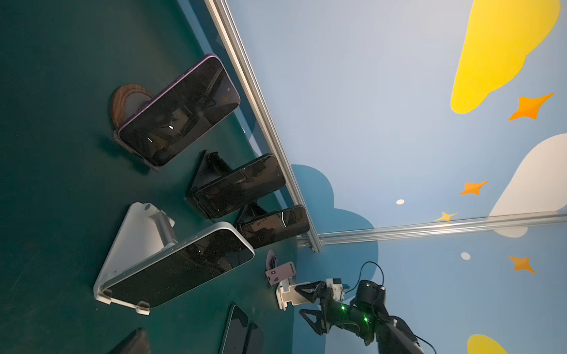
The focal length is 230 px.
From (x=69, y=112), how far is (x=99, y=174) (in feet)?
0.204

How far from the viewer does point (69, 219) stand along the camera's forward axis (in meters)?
0.200

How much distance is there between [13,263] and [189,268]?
13.4 centimetres

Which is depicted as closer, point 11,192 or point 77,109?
point 11,192

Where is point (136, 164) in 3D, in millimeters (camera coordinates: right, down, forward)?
(-189, -14, 279)

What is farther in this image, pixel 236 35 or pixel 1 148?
pixel 236 35

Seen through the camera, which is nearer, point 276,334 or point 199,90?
point 199,90

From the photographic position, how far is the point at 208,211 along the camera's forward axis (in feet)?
1.245

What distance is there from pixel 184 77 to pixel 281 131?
39.0cm

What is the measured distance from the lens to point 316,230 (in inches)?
37.13

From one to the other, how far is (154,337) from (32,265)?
0.157 m

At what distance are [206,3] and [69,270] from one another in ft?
1.364

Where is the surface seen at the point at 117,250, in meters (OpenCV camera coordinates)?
(-0.181, 0.075, 0.229)

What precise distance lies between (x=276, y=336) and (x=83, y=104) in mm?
632

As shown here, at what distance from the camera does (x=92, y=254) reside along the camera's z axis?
0.696 feet

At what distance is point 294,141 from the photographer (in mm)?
646

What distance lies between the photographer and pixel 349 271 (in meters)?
0.853

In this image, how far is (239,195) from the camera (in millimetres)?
374

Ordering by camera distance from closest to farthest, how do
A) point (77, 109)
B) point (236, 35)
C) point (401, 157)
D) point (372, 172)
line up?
point (77, 109) < point (236, 35) < point (401, 157) < point (372, 172)

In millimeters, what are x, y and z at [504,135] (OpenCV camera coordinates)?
(516, -89, 594)

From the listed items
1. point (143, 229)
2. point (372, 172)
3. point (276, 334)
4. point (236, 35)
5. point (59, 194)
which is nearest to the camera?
point (59, 194)

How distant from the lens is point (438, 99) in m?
0.543

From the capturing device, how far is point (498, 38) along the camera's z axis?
0.460 meters
